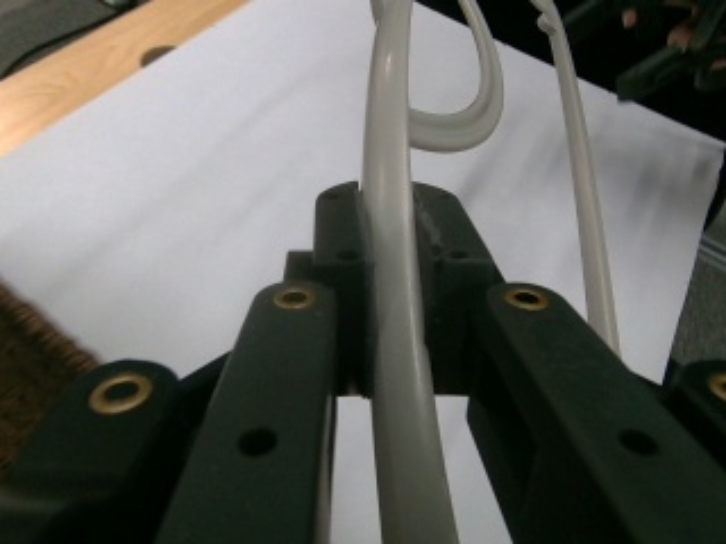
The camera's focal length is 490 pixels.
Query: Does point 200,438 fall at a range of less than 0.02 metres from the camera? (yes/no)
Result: no
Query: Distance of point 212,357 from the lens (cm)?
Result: 30.7 centimetres
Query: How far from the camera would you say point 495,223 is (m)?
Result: 0.413 metres
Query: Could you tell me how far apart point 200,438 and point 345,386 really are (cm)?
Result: 3.8 centimetres
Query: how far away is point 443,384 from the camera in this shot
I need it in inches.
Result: 3.6 inches
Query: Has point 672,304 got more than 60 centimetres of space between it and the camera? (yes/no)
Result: no
